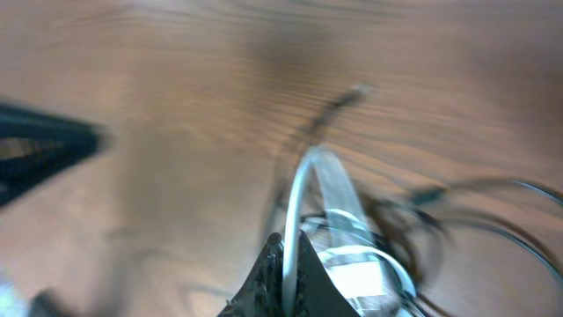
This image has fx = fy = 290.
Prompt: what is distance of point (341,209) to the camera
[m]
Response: 0.319 metres

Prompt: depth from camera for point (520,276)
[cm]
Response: 23.8 centimetres

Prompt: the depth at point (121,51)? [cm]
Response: 60.9 centimetres

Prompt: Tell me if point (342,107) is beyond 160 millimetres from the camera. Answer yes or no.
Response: yes

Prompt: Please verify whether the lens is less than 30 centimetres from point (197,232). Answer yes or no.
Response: no

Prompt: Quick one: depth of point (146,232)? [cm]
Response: 46.6 centimetres

